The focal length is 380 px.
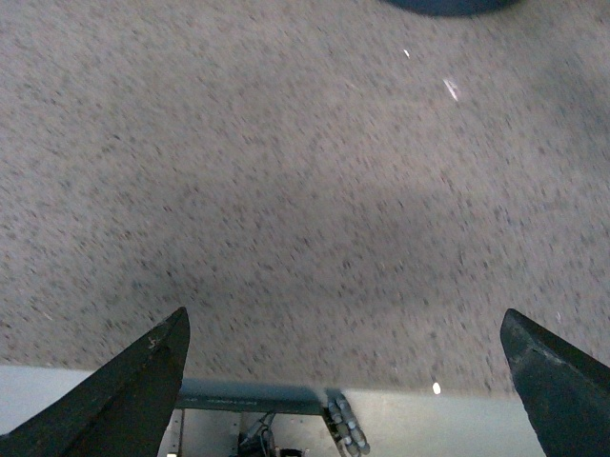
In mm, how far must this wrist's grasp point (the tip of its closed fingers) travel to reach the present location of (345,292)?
109

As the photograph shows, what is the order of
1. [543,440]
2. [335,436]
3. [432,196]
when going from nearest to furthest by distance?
1. [543,440]
2. [335,436]
3. [432,196]

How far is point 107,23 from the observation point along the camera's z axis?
0.776 ft

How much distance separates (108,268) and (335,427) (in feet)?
0.494

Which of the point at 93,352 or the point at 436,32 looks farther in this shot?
the point at 436,32

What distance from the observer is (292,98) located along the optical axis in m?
0.228

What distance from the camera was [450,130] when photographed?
0.737 ft

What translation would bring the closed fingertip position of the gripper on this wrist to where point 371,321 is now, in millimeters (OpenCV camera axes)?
(28, 25, 105)

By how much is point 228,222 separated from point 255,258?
0.026 m

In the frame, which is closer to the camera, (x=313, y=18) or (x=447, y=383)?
(x=447, y=383)

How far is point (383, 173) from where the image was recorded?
22.0 cm

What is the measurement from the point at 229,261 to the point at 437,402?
0.443 feet

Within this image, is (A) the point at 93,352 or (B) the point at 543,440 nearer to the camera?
(B) the point at 543,440

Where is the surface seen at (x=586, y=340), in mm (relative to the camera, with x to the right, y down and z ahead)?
(152, 58, 204)

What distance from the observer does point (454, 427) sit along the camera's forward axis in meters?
0.198

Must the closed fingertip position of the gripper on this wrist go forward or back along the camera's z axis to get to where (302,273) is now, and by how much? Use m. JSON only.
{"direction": "forward", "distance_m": 0.109}

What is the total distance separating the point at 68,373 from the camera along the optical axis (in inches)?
7.89

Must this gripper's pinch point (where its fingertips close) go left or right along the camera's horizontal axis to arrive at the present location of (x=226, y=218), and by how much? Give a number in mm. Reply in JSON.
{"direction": "left", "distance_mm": 53}

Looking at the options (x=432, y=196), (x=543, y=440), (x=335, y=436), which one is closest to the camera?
(x=543, y=440)

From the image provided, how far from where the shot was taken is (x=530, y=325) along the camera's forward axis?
0.090 m

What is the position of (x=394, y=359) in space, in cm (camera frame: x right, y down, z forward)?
(4.7, 6.7, 20.2)

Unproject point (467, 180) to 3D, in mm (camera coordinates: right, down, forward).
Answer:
(94, -31, 219)

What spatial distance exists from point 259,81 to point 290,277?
12.0cm

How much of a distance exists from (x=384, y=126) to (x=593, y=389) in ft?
0.591

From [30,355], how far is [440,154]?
25.4 cm

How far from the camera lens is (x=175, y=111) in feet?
0.741

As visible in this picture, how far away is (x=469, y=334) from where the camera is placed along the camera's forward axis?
204 mm
